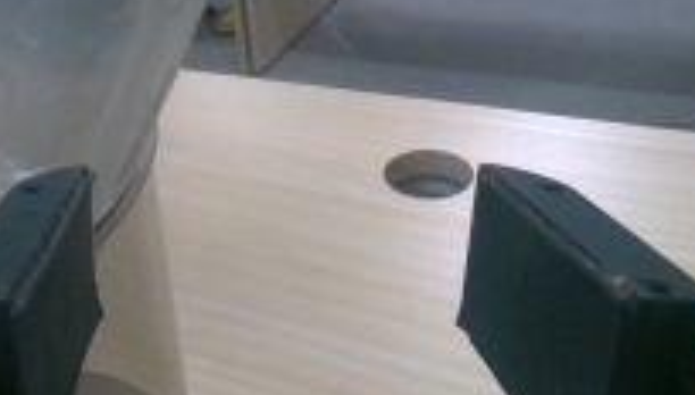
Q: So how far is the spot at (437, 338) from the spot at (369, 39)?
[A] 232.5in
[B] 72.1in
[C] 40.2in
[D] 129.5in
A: B
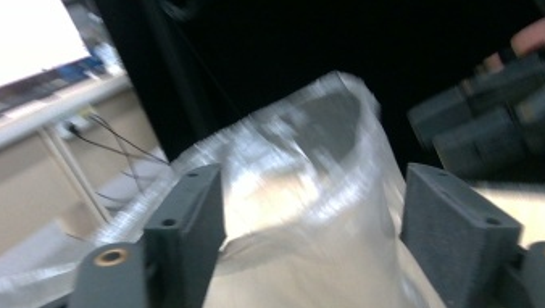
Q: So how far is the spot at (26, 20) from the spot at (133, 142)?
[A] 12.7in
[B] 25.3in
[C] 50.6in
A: B
